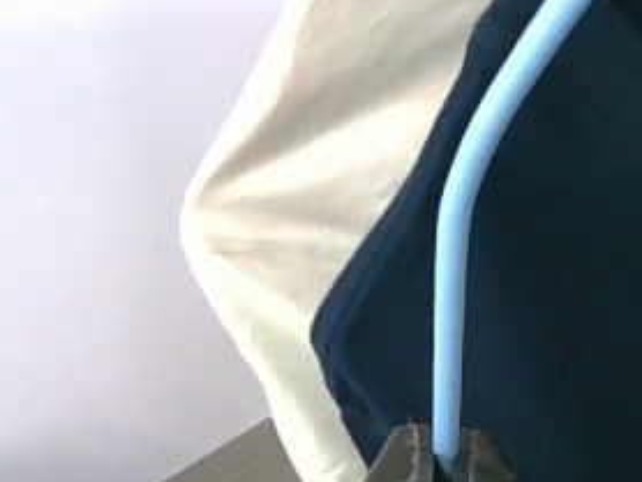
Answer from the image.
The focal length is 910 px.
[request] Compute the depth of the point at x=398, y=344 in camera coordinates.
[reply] 279 mm.
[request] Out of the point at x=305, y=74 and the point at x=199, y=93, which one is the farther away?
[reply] The point at x=199, y=93.
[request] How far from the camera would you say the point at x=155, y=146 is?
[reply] 676 mm.
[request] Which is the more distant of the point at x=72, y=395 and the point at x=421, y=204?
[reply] The point at x=72, y=395.
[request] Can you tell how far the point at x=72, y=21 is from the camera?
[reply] 604 mm.
